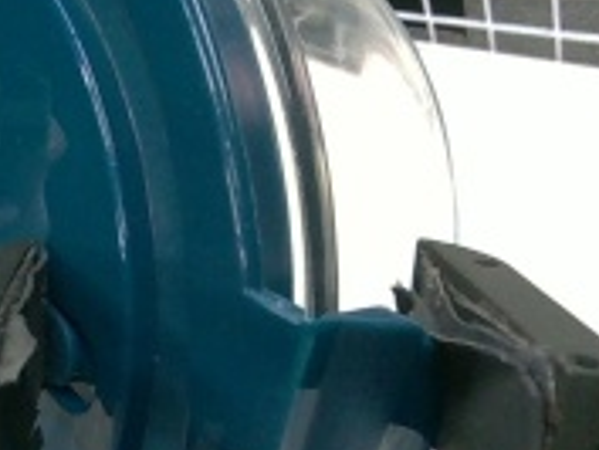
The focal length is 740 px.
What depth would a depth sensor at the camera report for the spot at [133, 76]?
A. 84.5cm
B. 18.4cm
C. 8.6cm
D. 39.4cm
C. 8.6cm
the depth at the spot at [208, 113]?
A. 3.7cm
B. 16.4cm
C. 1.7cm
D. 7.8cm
D. 7.8cm
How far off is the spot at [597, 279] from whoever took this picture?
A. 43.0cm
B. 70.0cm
A. 43.0cm
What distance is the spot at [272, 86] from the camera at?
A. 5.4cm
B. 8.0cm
B. 8.0cm
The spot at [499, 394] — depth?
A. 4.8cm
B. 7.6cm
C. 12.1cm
B. 7.6cm
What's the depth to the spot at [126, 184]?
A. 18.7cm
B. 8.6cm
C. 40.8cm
B. 8.6cm
